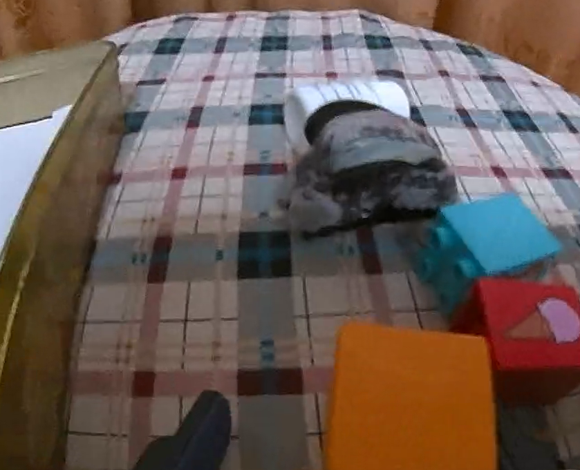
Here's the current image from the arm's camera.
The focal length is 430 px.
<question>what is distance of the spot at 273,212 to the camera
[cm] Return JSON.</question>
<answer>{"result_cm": 18.2}</answer>
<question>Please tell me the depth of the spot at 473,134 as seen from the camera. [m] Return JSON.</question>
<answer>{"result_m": 0.232}</answer>
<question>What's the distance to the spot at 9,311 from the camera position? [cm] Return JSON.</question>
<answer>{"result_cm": 9.3}</answer>
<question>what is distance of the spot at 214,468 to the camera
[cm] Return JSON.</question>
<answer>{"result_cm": 9.2}</answer>
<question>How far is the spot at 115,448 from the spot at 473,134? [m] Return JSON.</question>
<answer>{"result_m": 0.240}</answer>
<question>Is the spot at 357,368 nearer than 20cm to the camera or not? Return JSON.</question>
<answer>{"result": true}</answer>
